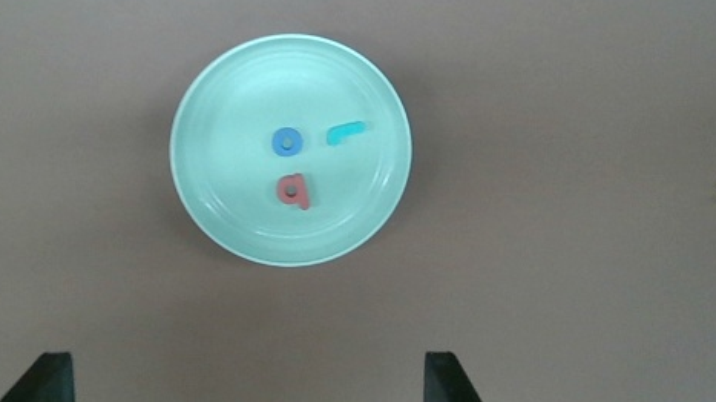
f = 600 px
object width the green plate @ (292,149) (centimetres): 19.7
